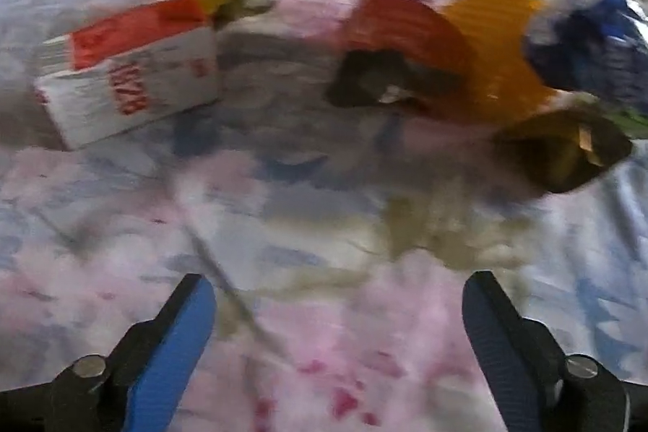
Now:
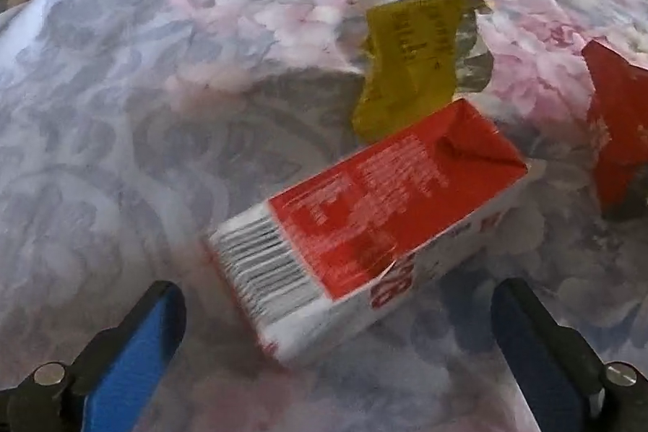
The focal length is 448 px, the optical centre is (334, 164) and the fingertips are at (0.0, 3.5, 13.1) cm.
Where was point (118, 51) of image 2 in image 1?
out of view
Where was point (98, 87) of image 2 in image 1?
[41, 7]
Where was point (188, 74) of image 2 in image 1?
[95, 2]
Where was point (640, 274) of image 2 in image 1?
[333, 136]
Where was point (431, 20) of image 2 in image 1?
out of view
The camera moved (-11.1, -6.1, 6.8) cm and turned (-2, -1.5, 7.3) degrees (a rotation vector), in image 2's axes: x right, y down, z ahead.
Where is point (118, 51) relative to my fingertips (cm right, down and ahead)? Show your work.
In image 1: out of view, so can't triangulate
Estimated depth: about 23.0 cm
Right of the camera: about -12.4 cm
Down from the camera: about -6.5 cm
From the fingertips = (right, down, depth) - fingertips = (-12.4, -6.5, 23.0) - (0.0, 3.5, 13.1) = (-12.4, -10.0, 9.9) cm
Would the fingertips close on that exact spot? no
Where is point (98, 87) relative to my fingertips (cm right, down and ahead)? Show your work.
In image 1: (41, 7)
Lens distortion: too large to triangulate
Estimated depth: about 21.3 cm
Right of the camera: about -12.6 cm
Down from the camera: about -4.1 cm
From the fingertips = (right, down, depth) - fingertips = (-12.6, -4.1, 21.3) - (0.0, 3.5, 13.1) = (-12.6, -7.6, 8.2) cm
Would the fingertips close on that exact spot? no
